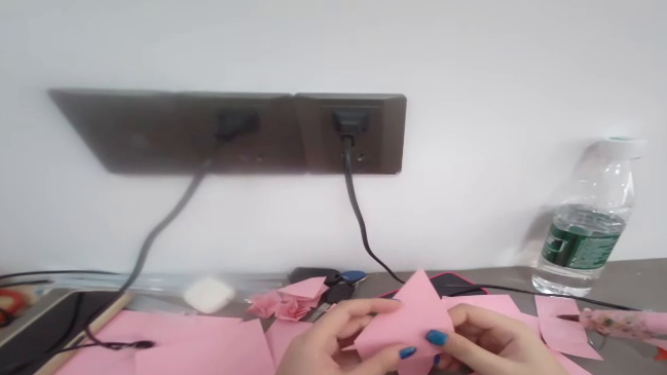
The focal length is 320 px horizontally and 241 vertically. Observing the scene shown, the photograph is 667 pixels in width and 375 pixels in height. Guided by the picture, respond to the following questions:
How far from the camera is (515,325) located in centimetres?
18.9

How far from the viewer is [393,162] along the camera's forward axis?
29.1 cm

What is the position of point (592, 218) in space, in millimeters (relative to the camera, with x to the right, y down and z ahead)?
(246, 36, 271)

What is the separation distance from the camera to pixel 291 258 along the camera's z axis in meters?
0.41

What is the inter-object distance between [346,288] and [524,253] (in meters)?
0.23

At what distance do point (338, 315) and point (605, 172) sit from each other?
27.8 cm

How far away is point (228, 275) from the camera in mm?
416

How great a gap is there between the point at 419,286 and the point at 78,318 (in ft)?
1.45

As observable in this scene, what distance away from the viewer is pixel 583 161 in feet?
0.90

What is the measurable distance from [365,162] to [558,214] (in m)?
0.20

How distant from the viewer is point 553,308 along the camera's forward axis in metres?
0.28

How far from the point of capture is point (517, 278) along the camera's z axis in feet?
1.16

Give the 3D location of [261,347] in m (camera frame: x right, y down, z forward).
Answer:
(-0.068, 0.194, 0.277)

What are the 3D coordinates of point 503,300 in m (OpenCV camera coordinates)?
(0.181, 0.158, 0.296)

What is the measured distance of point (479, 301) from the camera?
298 mm

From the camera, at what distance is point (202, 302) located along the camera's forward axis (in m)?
0.34
